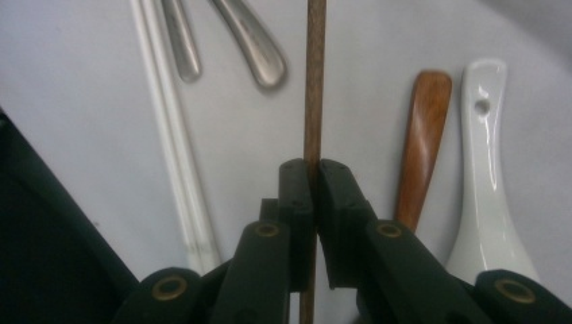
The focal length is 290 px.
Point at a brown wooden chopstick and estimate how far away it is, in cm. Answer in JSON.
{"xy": [315, 80], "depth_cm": 8.8}
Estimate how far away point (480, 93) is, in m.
0.131
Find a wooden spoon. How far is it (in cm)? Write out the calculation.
Location: (418, 141)
Opposite edges: (404, 147), (437, 153)
Size in the image = sqrt((437 - 404)**2 + (153 - 147)**2) = 34 px
Physical size ~ 1.4 cm
Distance from the camera = focal length * physical size / size in the image = 290 * 1.4 / 34 = 11.9 cm
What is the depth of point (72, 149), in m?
0.174
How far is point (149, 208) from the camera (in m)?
0.162
